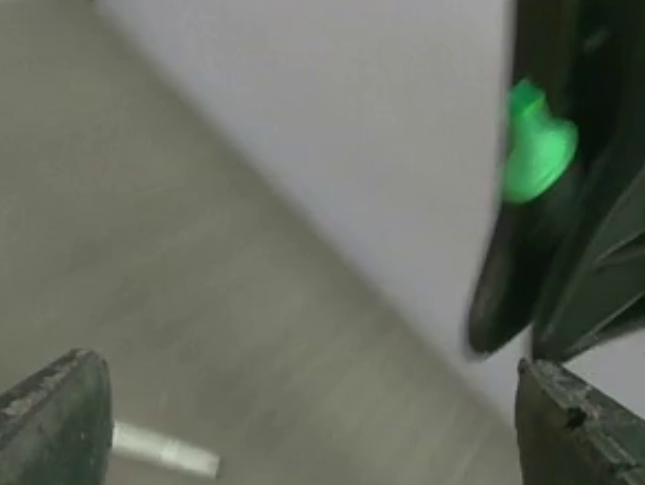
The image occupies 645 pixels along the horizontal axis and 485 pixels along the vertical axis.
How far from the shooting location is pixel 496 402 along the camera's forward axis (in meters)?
0.831

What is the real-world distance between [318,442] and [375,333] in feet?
0.503

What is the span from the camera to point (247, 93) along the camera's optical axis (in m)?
0.886

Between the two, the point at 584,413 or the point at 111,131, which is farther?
the point at 111,131

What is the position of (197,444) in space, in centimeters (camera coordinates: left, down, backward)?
(7.8, 12.6, -59.3)

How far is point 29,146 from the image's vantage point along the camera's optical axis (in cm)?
69.6

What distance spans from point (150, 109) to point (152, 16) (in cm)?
12.9

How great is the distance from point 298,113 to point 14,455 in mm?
780

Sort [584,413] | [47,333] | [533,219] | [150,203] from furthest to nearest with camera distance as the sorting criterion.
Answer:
[150,203]
[47,333]
[533,219]
[584,413]

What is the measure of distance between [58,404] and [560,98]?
0.214 meters

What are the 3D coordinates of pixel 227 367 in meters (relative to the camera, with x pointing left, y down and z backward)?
(0.065, 0.086, -0.657)

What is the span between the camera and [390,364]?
0.776 meters

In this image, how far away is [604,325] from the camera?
272mm

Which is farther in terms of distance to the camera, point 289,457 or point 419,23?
point 419,23

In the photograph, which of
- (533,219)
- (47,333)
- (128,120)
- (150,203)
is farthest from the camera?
(128,120)

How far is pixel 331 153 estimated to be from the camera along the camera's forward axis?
86.6 cm

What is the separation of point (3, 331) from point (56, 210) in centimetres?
12.7

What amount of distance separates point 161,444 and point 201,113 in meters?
0.383

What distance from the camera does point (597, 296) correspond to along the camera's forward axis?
0.266 metres

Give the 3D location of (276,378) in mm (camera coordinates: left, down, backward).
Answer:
(33, 97, -679)

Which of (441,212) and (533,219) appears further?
(441,212)

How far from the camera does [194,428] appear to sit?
60.0 cm

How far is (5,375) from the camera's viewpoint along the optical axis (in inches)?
21.36
